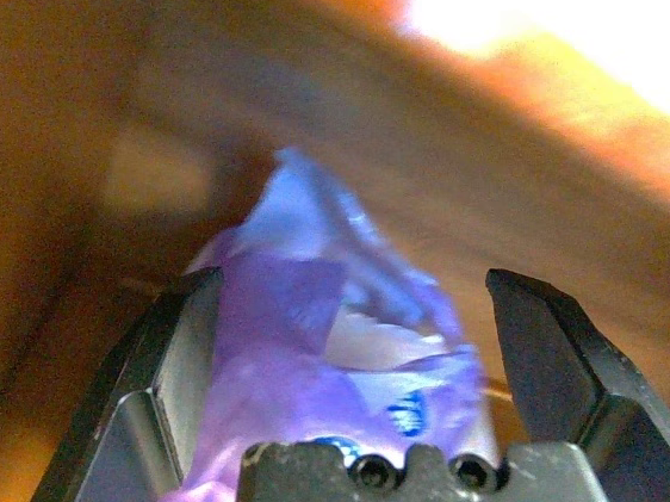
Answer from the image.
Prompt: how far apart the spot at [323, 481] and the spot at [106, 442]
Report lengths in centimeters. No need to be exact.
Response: 3 cm.

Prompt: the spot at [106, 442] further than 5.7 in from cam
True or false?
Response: False.

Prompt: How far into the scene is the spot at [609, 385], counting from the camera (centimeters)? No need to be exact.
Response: 7 cm.

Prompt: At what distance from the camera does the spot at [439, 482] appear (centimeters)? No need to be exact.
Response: 6 cm.

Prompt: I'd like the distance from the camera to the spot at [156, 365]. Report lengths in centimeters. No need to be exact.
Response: 7 cm.

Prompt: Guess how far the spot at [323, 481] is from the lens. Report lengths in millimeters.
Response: 60 mm.

